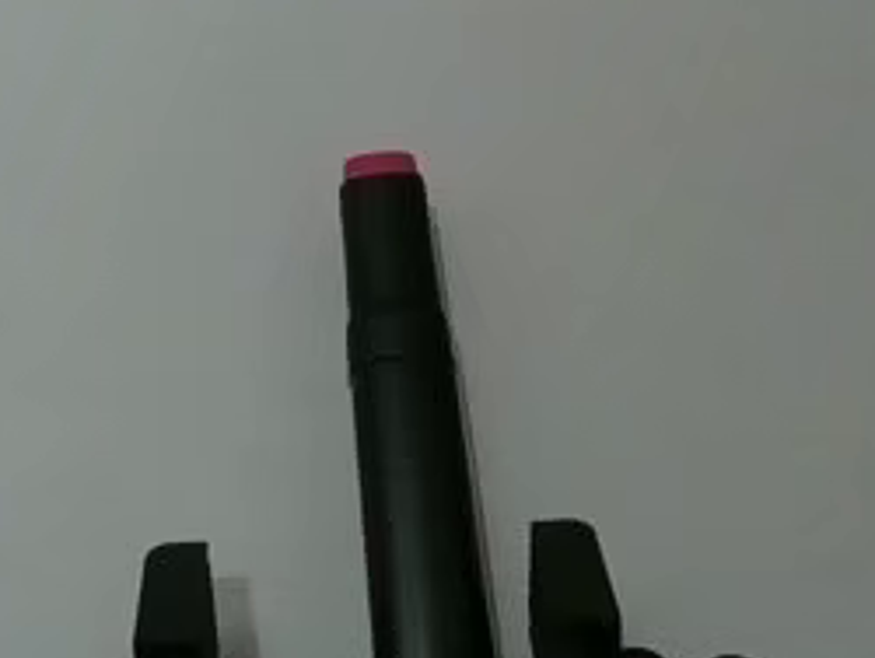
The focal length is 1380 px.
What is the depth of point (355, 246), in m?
0.22
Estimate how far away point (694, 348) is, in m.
0.23
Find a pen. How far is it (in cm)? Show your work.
Position in the image: (400, 428)
Opposite edges: (361, 519), (476, 508)
Size in pixels = √((476 − 361)² + (519 − 508)²) = 116 px
True size ≈ 1.6 cm
Distance = focal length × true size ÷ size in pixels = 1380 × 1.6 ÷ 116 = 19.0 cm
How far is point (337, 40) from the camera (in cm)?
26.4
